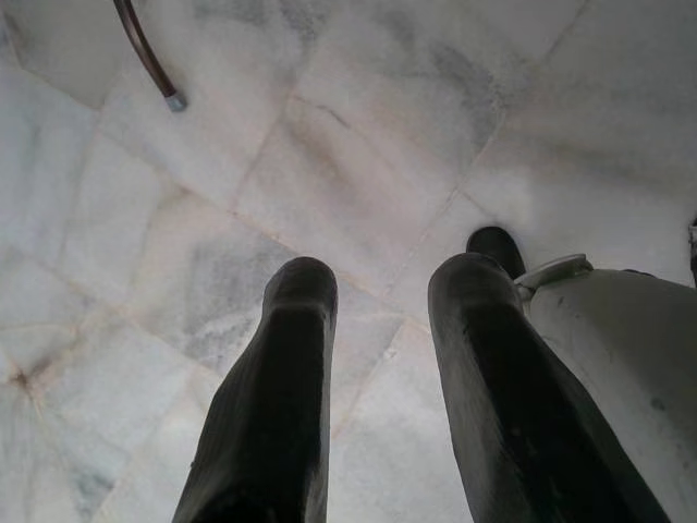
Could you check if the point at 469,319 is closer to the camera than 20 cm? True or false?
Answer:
True
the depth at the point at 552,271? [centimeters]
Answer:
36.3 cm
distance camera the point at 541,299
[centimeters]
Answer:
26.3 cm
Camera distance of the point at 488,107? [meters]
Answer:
0.514 m
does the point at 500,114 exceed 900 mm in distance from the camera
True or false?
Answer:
False
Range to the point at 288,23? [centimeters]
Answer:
54.3 cm
